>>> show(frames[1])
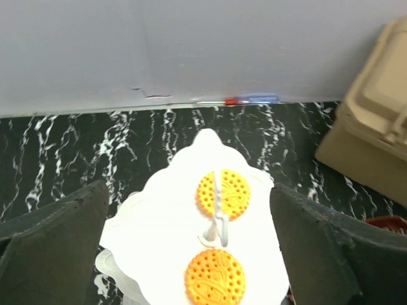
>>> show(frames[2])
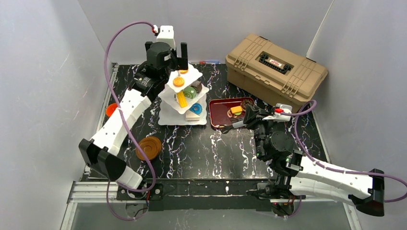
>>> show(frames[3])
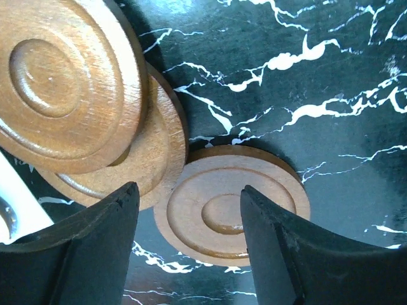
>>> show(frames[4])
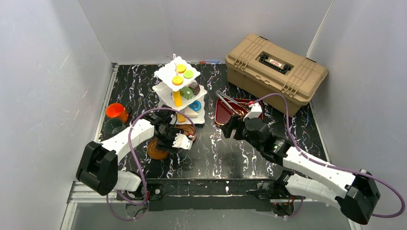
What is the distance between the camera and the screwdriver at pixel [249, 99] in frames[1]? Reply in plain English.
Approximately 24.7 inches.
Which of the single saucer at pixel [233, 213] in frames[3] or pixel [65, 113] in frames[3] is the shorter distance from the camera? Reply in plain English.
I'd say pixel [65, 113] in frames[3].
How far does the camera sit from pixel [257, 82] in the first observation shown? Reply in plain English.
The camera is 23.7 inches from pixel [257, 82] in the first observation shown.
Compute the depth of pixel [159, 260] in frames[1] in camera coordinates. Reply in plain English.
The camera is 8.7 inches from pixel [159, 260] in frames[1].
